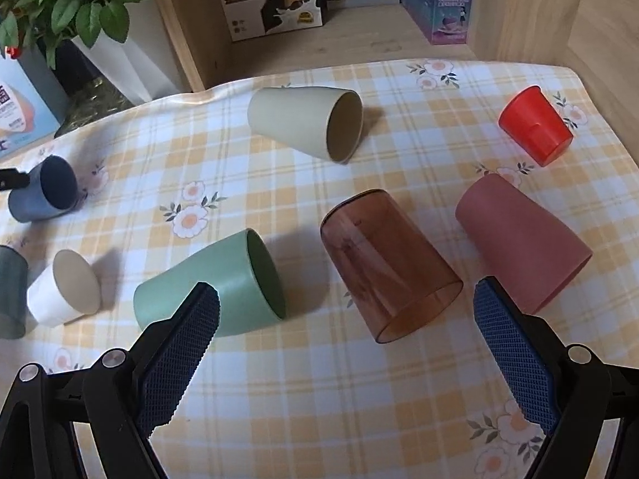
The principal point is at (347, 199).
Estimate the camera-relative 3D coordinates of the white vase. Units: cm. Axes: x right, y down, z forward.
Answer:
(-26.5, -16.9, 37.8)
